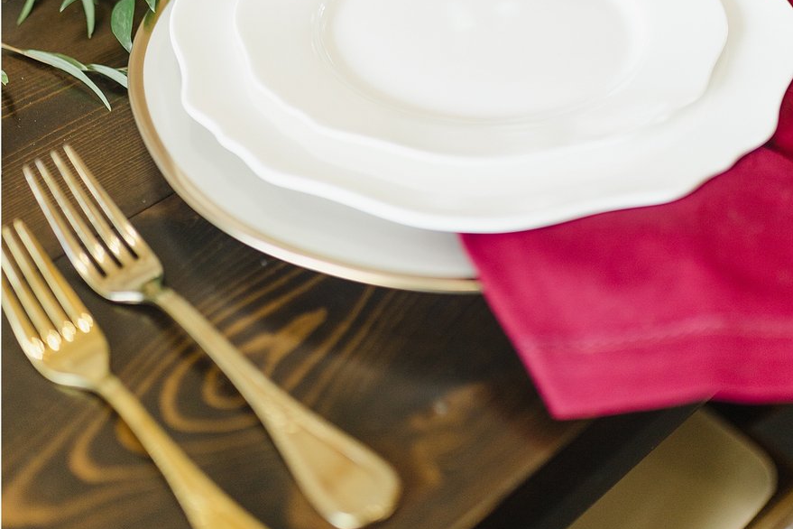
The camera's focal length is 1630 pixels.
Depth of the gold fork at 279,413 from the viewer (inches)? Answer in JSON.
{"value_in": 21.7}

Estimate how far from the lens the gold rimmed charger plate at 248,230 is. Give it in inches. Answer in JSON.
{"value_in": 23.1}

